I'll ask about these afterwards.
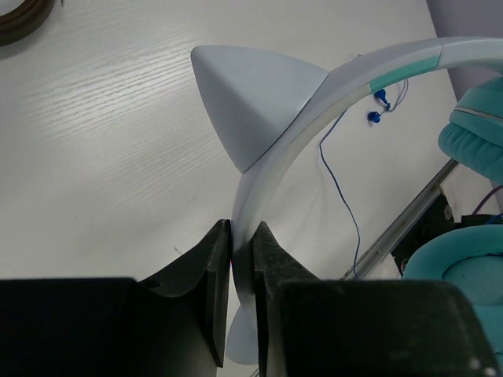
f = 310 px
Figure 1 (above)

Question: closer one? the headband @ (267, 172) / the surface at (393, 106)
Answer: The headband @ (267, 172).

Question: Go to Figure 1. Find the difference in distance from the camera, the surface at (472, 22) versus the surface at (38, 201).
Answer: Around 318mm.

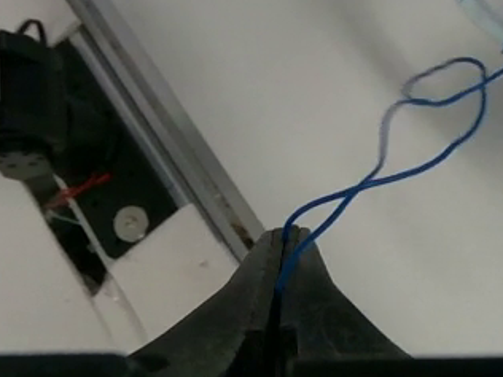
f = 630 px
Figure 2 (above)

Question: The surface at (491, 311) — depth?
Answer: Around 408mm.

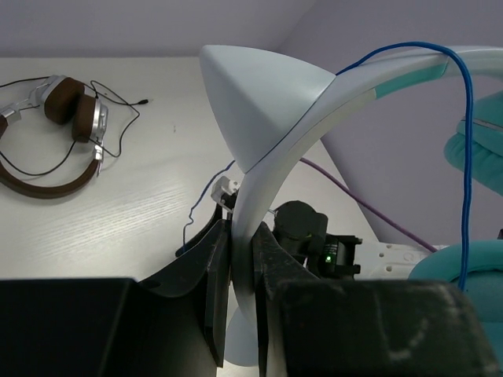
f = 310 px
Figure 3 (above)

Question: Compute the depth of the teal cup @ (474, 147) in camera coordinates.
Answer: Around 123mm.

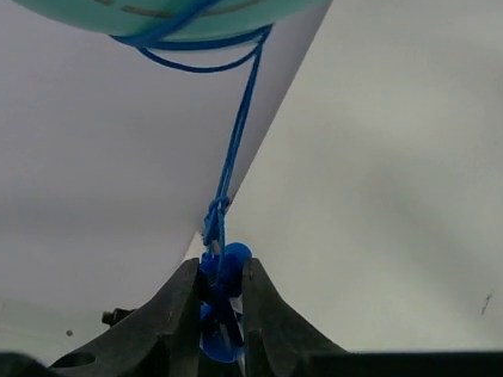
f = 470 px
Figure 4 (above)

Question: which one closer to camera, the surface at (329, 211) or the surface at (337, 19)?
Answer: The surface at (329, 211).

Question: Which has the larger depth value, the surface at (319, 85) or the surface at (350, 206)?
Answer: The surface at (319, 85).

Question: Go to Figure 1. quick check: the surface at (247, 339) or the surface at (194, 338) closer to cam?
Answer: The surface at (194, 338).

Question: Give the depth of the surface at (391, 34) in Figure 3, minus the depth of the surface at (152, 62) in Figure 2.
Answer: 187mm.

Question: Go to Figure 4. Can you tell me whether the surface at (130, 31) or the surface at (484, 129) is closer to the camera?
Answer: The surface at (130, 31).

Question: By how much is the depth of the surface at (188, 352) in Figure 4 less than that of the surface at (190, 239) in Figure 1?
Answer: 247mm.

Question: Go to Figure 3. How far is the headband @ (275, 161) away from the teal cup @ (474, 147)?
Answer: Around 83mm.

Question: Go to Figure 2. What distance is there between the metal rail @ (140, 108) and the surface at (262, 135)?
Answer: Around 114mm.

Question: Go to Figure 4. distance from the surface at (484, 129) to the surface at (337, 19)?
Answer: Around 313mm.

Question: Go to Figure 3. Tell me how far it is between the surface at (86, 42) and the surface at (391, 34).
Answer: Around 674mm.

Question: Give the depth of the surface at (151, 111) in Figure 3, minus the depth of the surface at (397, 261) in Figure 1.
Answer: 103mm.

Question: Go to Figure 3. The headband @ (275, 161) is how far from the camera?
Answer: Around 108mm.

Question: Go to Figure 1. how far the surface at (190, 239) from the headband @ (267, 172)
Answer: Around 254mm.

